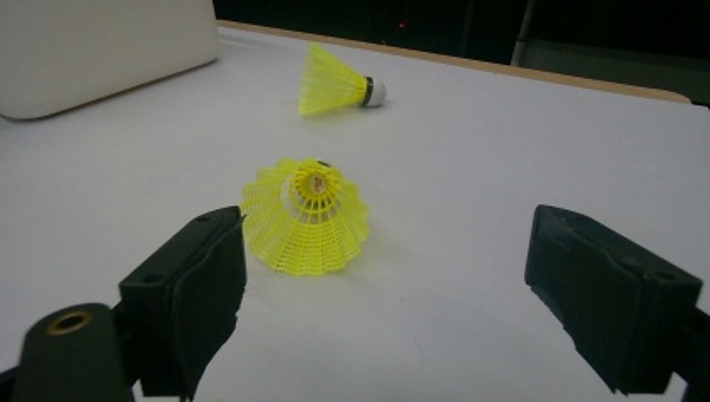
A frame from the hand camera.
> Give an estimate of the distance between pixel <605, 175> and the mid-table shuttlecock seen at <335, 81>. In centimeters, please. Round it.
23 cm
> Give an estimate of the distance between pixel <27, 315> and pixel <354, 44>. In centimeters, please. Round it.
54 cm
> Give an estimate of the distance between pixel <72, 101> and pixel <143, 369>. In centimeters, please. Round it.
39 cm
